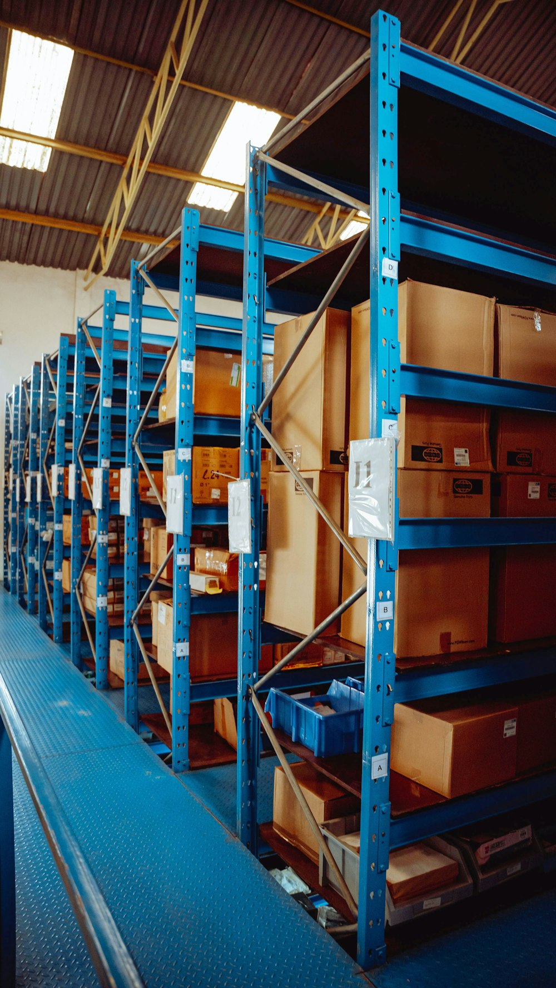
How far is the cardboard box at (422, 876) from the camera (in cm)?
268.4
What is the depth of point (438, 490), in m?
2.69
